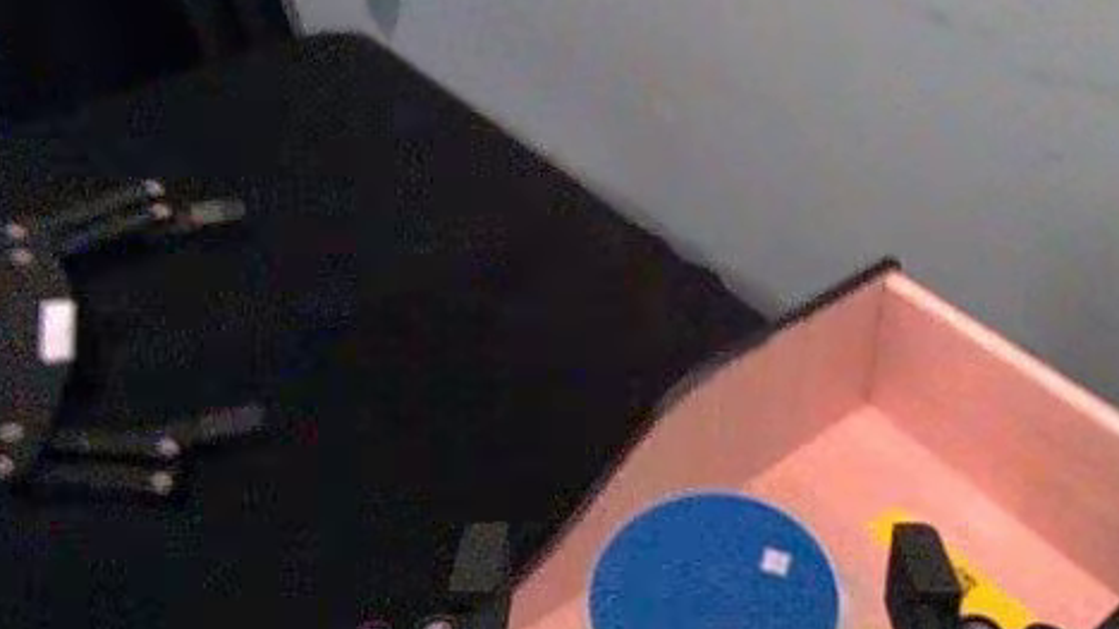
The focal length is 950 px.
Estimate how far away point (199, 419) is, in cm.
27.5
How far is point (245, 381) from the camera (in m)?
0.450
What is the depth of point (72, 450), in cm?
26.4
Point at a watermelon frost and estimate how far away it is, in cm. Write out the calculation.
Position in the image: (711, 611)
Edges: (589, 617), (838, 617)
Span in pixels = 838 - 589 = 249 px
Actual span ≈ 5.1 cm
Depth = focal length * actual span / span in pixels = 950 * 5.1 / 249 = 19.5 cm
